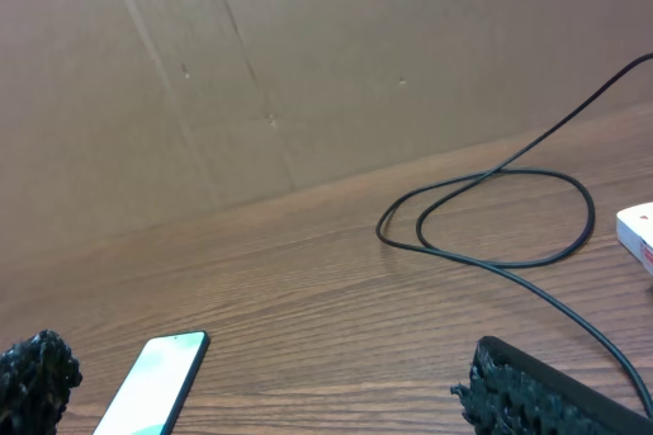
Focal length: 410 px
**Question:** If y increases upward from the bottom of the image, is the y of the white adapter near (648, 221) minus the y of the phone near (152, 395) positive or negative?
**Answer:** Positive.

**Question:** If the image is revealed gradually from the bottom up, which of the phone near (152, 395) or the white adapter near (648, 221) appears first?
**Answer:** The phone.

**Question:** Copying the photo's arrangement of the phone near (152, 395) and the white adapter near (648, 221) onto a shelf, which side would the white adapter near (648, 221) occupy, right or left?
**Answer:** Right.

**Question:** When the phone near (152, 395) is pulled away from the white adapter near (648, 221), which side of the phone near (152, 395) goes last, left or right?
**Answer:** Right.

